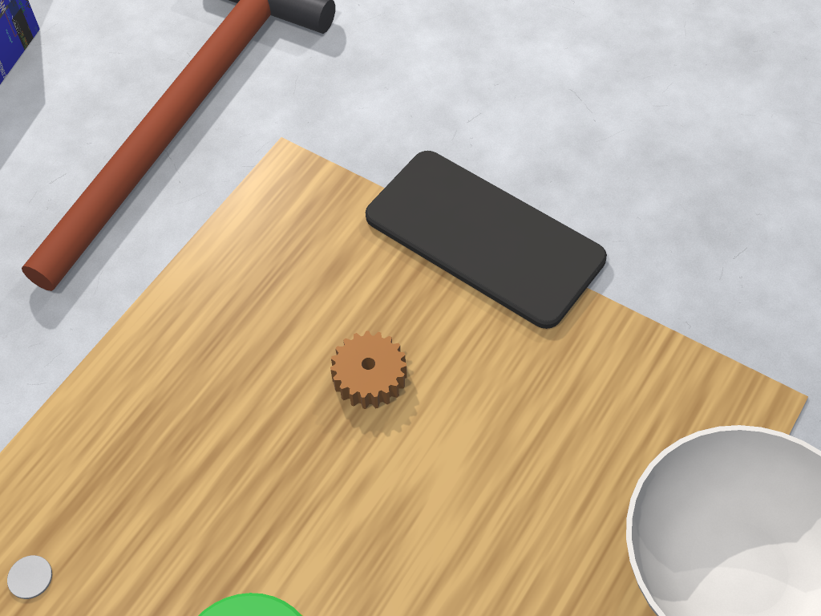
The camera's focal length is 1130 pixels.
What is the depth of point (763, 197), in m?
0.787
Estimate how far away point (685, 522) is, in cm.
65.5
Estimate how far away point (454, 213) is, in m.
0.772
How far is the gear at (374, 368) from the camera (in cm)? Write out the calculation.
Real span ~ 4.6 cm
Edge pixels: (331, 373), (406, 366)
Span in the image = sqrt((406 - 331)**2 + (373 - 366)**2) = 75 px
Distance = focal length * real span / span in the image = 1130 * 4.6 / 75 = 69.3 cm
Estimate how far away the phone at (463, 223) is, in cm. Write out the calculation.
Real span ~ 15.5 cm
Edge pixels: (392, 180), (581, 293)
Span in the image = sqrt((581 - 392)**2 + (293 - 180)**2) = 220 px
Distance = focal length * real span / span in the image = 1130 * 15.5 / 220 = 79.6 cm
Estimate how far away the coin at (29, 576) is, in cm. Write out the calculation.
Real span ~ 2.5 cm
Edge pixels: (13, 593), (46, 560)
Span in the image = sqrt((46 - 13)**2 + (593 - 560)**2) = 47 px
Distance = focal length * real span / span in the image = 1130 * 2.5 / 47 = 60.1 cm
